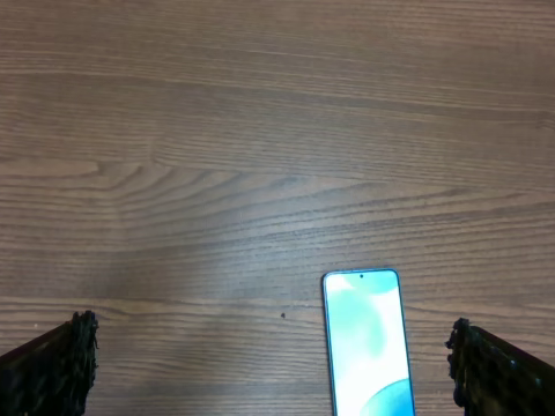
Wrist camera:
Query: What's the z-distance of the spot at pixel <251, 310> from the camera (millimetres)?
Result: The depth is 342 millimetres.
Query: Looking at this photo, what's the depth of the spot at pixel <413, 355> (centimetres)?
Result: Maybe 35.7 centimetres.
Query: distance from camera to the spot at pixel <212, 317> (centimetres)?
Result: 33.5 centimetres, roughly.
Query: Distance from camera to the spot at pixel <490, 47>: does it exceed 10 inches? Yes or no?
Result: yes
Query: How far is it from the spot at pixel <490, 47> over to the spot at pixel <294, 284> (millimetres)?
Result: They're about 367 millimetres apart.
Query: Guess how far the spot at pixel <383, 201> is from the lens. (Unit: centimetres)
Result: About 38.3 centimetres from the camera.
